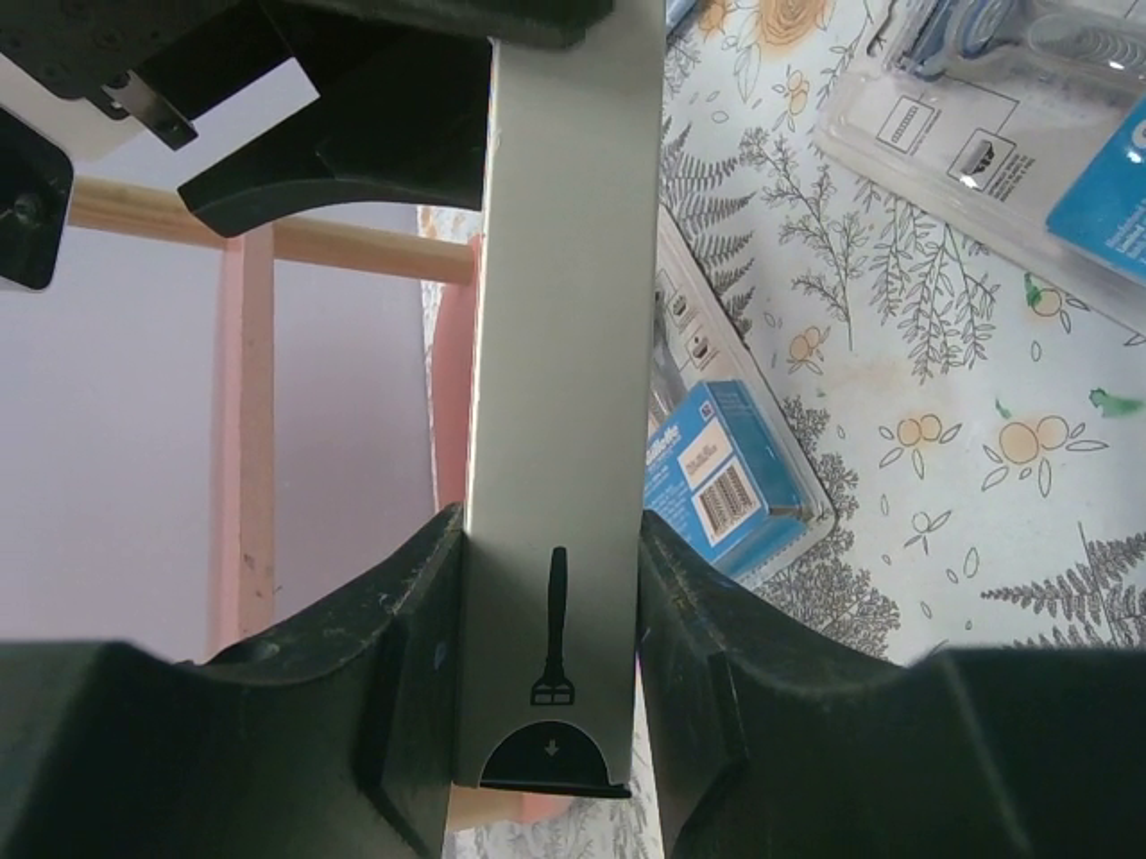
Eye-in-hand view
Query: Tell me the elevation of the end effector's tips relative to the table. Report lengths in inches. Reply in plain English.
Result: The drop is 6.1 inches.
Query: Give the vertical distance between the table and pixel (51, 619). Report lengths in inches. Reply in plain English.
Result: It's 11.3 inches up.
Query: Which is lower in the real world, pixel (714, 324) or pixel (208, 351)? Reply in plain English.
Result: It's pixel (714, 324).
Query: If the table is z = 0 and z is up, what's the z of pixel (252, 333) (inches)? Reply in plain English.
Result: Its height is 7.4 inches.
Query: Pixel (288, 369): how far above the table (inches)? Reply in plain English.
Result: It's 4.8 inches up.
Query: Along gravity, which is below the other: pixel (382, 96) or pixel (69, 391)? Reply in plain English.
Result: It's pixel (382, 96).
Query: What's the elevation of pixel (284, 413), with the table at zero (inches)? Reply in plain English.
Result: Its height is 5.0 inches.
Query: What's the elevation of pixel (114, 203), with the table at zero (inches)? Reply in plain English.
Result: Its height is 10.0 inches.
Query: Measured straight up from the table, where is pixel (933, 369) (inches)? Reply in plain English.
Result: It's 0.0 inches up.
